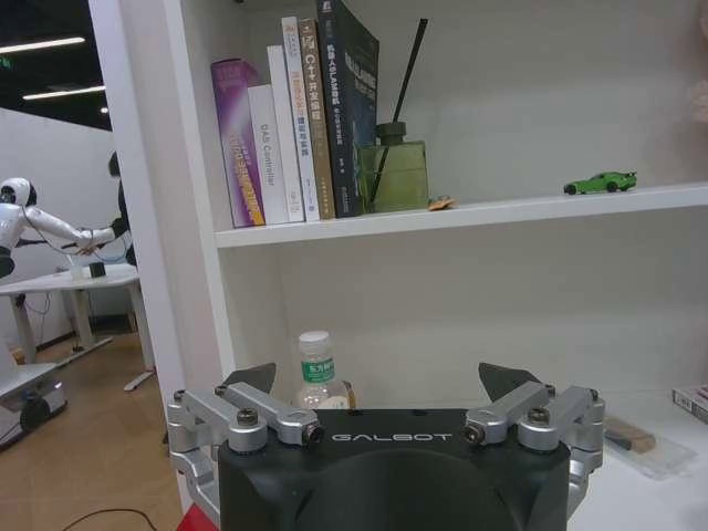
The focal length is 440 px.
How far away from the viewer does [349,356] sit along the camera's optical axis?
762 millimetres

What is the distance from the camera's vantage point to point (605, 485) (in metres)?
0.519

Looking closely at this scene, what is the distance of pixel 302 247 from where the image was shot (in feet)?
2.411

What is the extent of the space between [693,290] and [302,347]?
625 mm

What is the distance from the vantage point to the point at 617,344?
71.4 centimetres

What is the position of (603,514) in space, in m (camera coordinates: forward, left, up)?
(0.473, -0.272, -0.268)

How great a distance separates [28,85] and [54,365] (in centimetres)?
333.3

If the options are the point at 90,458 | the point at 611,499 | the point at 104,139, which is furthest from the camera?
the point at 104,139

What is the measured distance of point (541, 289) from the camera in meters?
0.711

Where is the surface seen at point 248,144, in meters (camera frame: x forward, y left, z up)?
(0.536, 0.132, 0.156)

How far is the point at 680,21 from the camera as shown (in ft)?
2.041

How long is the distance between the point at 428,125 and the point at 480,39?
145 mm

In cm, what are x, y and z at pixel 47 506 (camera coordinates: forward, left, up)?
(177.6, 126.5, -96.6)

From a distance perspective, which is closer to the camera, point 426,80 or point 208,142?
point 208,142

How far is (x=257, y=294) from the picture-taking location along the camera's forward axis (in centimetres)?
62.7

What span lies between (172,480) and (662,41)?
2100mm

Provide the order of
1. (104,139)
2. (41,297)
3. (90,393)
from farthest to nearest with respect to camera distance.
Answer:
(104,139)
(41,297)
(90,393)

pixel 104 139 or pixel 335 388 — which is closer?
pixel 335 388

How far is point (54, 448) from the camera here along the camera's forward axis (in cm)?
221.7

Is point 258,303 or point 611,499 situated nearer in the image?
point 611,499

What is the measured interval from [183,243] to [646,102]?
2.544 feet

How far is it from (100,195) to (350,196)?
15.643ft

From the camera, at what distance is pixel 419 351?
74.9 cm
